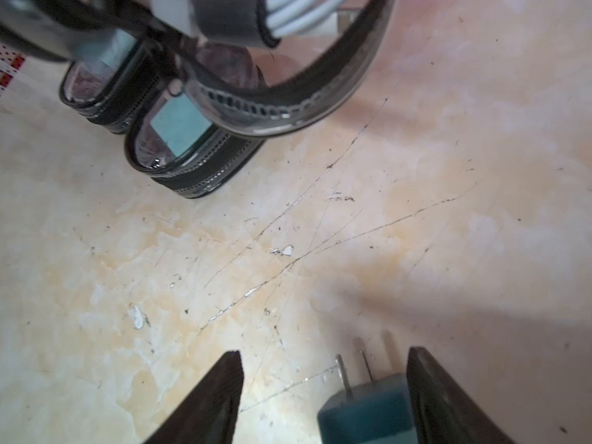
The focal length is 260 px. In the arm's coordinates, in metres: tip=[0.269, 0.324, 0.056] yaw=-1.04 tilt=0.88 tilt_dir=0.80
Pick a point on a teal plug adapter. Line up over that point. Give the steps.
Teal plug adapter: at (370, 413)
Spot straight below the gripper: (349, 361)
Offset right in the image ≈ 0.014 m
Offset up in the image ≈ -0.015 m
Image right, in the arm's axes = (cos(yaw), sin(yaw)) = (cos(-1.04), sin(-1.04)) = (0.506, -0.862)
Image up, in the arm's axes = (-sin(yaw), cos(yaw)) = (0.862, 0.506)
Move = offset right * image right + offset up * image up = 0.014 * (0.506, -0.862) + (-0.015) * (0.862, 0.506) = (-0.006, -0.020) m
Goal = tip + move = (0.269, 0.324) + (-0.006, -0.020) = (0.263, 0.304) m
Length of the move = sqrt((-0.006)^2 + (-0.020)^2) = 0.021 m
Lined up to begin with (within 0.02 m)? 0.021 >= 0.02, so no
